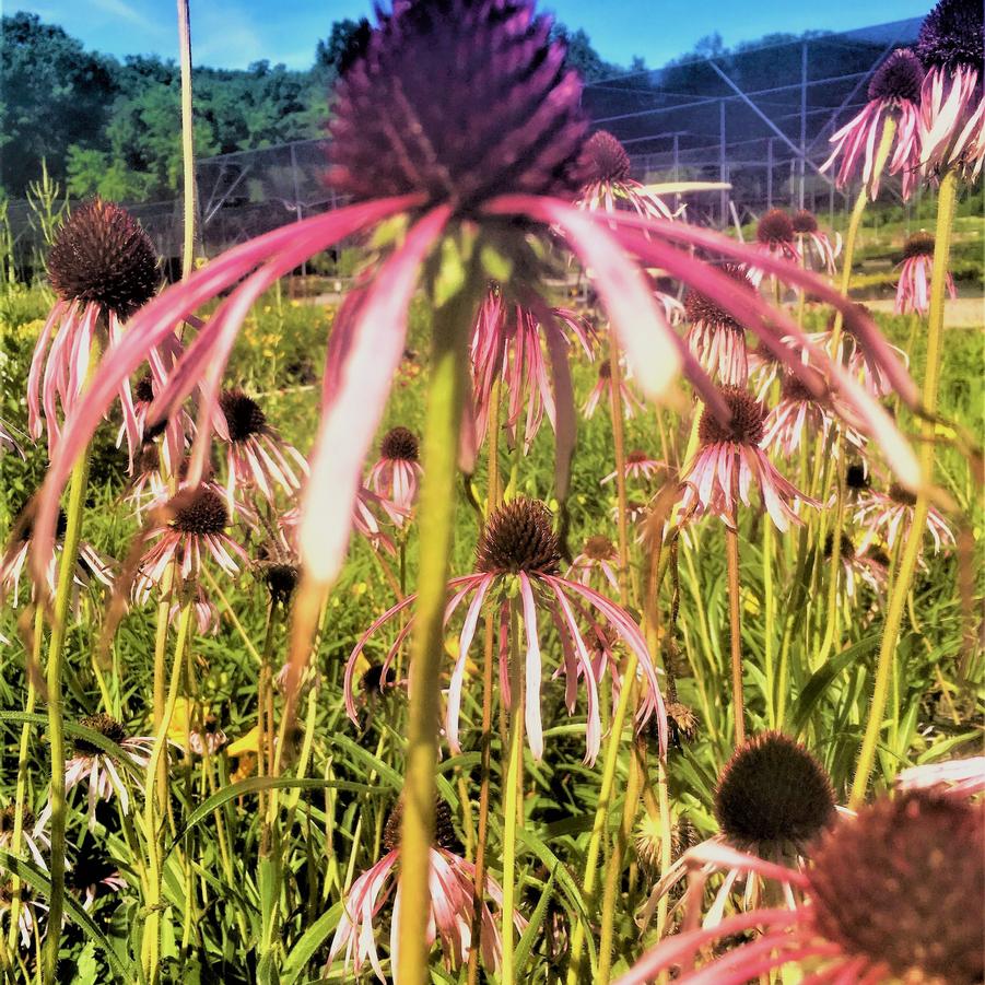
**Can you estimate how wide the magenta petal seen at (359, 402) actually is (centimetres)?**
0.6 cm.

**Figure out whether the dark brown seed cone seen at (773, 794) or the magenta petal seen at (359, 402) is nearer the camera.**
The magenta petal.

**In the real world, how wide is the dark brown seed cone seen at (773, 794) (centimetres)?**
2.6 cm.

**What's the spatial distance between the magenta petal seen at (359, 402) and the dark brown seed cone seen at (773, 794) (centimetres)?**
16.1 cm.

